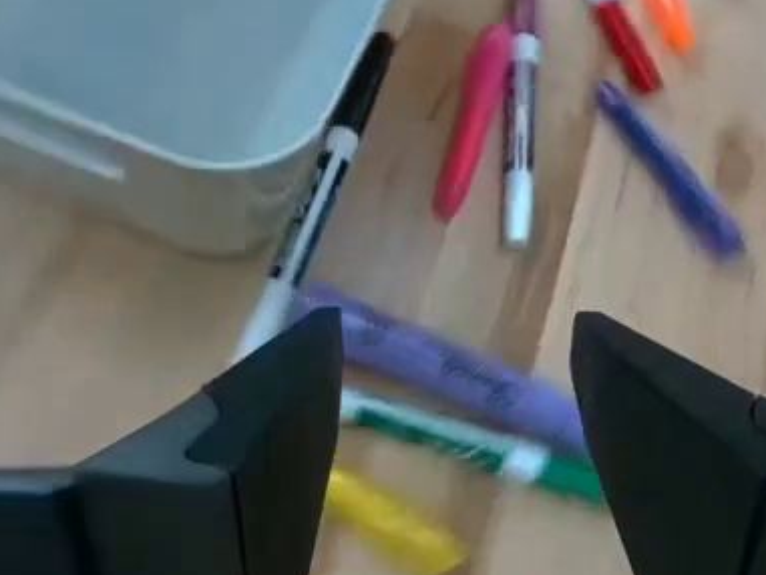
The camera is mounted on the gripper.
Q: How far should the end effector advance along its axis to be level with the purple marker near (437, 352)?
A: About 0.101 meters, forward only.
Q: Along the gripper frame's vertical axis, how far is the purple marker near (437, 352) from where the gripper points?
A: Move the gripper 0.062 meters down.
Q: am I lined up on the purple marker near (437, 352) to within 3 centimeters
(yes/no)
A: no
